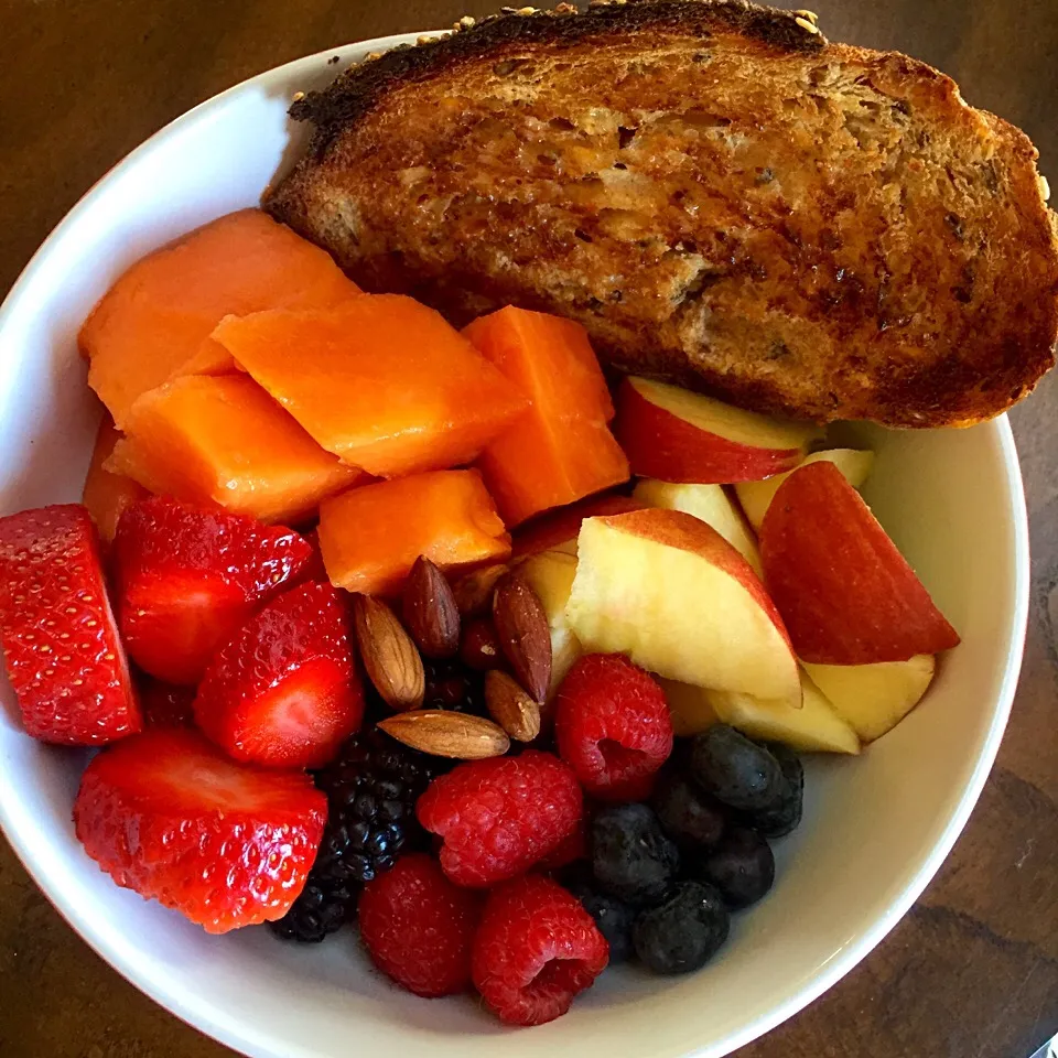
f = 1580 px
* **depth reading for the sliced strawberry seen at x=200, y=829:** 24.3 cm
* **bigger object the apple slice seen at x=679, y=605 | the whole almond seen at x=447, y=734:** the apple slice
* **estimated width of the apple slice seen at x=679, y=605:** 2.5 cm
